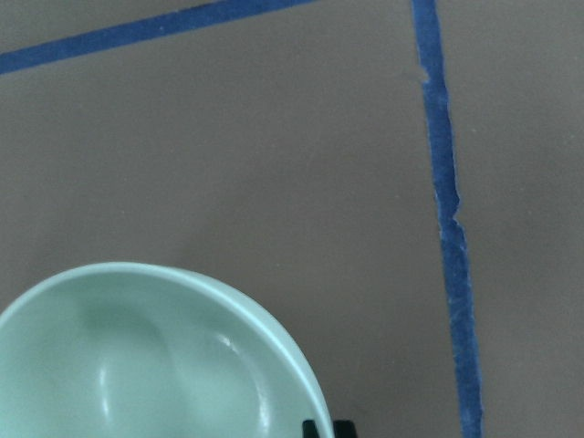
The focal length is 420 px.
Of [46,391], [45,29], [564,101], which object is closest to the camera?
[564,101]

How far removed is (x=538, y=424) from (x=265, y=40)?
7.66 inches

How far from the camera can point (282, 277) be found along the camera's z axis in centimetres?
18.6

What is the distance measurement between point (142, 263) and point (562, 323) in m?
0.181

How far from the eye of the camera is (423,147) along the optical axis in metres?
0.172

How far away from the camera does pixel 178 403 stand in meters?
0.190

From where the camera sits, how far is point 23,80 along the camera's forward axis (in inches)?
8.20

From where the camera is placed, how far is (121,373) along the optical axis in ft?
0.629

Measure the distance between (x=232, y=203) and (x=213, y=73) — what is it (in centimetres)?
5.9

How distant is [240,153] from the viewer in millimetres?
188

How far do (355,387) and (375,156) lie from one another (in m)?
0.099

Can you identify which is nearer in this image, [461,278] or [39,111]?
[461,278]

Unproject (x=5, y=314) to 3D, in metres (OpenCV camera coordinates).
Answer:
(-0.120, 0.040, 0.175)

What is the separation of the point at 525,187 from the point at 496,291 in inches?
1.68

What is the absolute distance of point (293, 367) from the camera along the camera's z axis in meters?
0.175

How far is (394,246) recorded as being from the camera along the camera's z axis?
0.578 feet

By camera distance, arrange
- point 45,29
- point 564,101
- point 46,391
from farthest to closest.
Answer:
point 45,29, point 46,391, point 564,101

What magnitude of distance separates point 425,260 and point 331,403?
75mm

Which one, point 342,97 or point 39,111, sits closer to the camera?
point 342,97

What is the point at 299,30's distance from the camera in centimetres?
18.0

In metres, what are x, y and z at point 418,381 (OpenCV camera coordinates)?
(0.052, 0.069, 0.176)

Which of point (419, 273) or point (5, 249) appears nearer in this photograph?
point (419, 273)

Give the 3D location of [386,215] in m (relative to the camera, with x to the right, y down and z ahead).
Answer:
(0.039, -0.001, 0.176)
